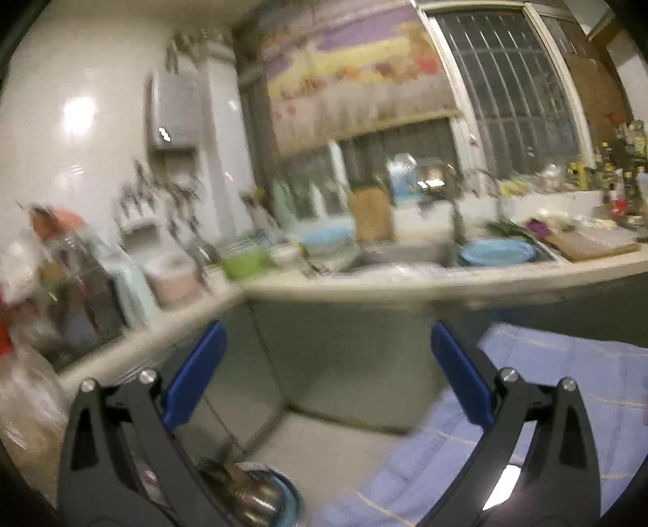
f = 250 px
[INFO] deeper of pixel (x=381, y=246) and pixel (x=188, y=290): pixel (x=381, y=246)
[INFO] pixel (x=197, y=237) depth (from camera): 125.4 cm
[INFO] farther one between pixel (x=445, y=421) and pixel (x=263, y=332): pixel (x=263, y=332)
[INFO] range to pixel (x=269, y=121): 140.4 cm
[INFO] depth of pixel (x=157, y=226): 103.9 cm
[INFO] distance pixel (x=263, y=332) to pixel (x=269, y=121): 125.0 cm
